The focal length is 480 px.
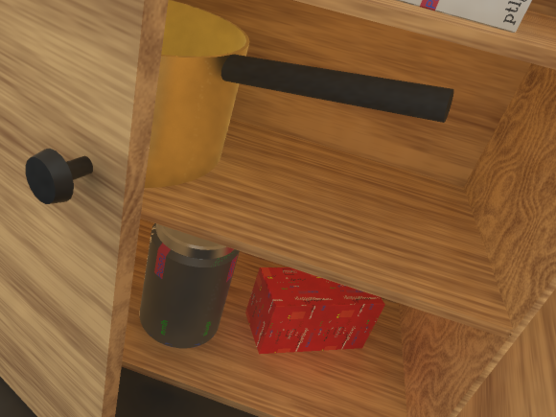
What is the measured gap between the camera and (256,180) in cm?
45.8

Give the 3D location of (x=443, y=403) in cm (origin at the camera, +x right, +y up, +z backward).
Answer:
(14.4, -17.1, -44.5)

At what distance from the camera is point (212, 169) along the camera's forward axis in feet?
1.487

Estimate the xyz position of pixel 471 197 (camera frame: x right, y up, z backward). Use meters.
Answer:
(0.202, 0.012, -0.532)

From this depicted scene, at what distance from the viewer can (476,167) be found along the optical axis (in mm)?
544

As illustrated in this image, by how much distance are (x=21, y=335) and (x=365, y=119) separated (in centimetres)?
40.1

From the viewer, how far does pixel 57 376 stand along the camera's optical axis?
0.355 metres

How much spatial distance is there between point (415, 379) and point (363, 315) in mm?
81

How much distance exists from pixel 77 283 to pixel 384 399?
0.367 meters

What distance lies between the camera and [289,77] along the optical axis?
356 millimetres

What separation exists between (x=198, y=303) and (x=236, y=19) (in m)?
0.299

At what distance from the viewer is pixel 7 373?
1.356 ft

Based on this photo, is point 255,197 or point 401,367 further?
point 401,367

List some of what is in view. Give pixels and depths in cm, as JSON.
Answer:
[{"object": "box", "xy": [308, 312], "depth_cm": 50.8}, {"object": "jar", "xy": [184, 288], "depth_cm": 45.0}]

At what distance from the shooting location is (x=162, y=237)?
439 millimetres

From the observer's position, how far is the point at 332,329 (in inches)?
21.15
